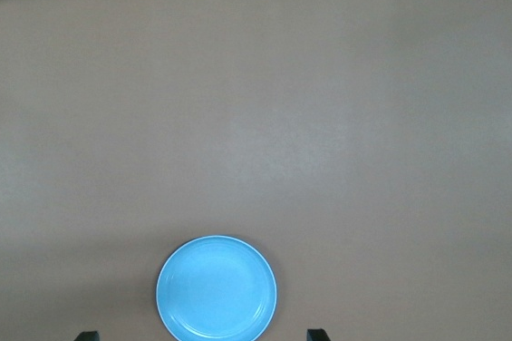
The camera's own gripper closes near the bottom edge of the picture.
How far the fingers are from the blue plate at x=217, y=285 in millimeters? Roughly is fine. The fingertips are 433mm from the blue plate at x=217, y=285.
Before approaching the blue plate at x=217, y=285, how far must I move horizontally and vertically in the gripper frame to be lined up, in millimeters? The sideways and vertical offset from the gripper's axis to the blue plate at x=217, y=285 is 3mm to the left and 120mm down.
